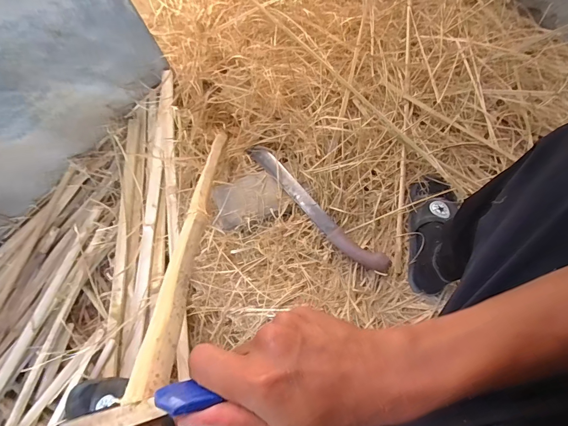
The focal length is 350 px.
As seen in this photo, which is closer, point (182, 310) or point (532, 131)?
point (182, 310)

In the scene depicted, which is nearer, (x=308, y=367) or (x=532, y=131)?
(x=308, y=367)

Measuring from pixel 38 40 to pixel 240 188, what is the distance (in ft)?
1.443

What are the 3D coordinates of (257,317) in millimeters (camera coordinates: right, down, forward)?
(-52, 214, 718)

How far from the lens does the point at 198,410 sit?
192mm

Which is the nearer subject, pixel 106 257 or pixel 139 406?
pixel 139 406

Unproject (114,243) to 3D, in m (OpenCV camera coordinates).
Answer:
(-0.367, 0.067, 0.804)

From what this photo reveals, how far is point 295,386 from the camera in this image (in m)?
0.194

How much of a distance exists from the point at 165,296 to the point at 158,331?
3.9 centimetres

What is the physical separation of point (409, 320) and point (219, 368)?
1.917ft

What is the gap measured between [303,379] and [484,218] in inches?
11.33

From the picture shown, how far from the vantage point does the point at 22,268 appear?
0.791m

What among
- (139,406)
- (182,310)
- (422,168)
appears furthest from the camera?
(422,168)

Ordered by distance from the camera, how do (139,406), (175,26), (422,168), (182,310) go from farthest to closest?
(175,26), (422,168), (182,310), (139,406)

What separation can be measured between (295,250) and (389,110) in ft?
1.189

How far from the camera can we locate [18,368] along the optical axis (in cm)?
72.7

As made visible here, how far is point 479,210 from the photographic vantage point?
0.441 meters

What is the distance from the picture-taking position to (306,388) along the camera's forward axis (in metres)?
0.195

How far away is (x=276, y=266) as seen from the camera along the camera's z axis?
2.406ft

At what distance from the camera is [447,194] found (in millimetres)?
702

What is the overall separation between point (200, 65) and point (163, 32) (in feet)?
0.794

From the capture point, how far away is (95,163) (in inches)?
33.71

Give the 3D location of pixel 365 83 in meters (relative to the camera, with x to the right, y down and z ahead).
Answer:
(0.186, -0.293, 0.769)
